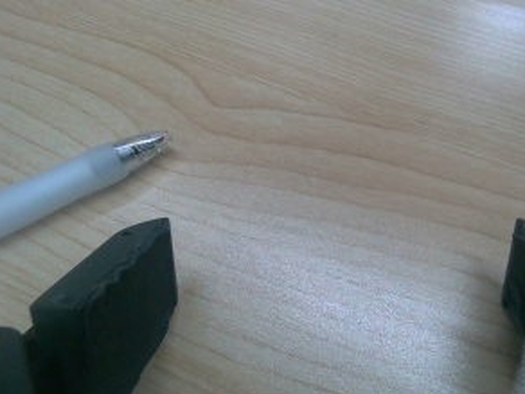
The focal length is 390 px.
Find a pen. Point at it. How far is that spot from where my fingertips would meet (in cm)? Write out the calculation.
Where the fingertips would meet: at (336, 238), depth ≈ 11.2 cm
Pen: at (42, 193), depth ≈ 10.7 cm
Ahead = object depth − fingertip depth = 10.7 − 11.2 = -0.5 cm
Right of the fingertips ≈ -8.1 cm
Down from the fingertips ≈ -1.3 cm
Total distance = √(ahead² + right² + down²) = √((-0.5)² + (-8.1)² + (-1.3)²) = 8.2 cm
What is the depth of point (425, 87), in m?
0.14
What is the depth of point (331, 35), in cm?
14.9
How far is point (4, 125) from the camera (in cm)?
12.9
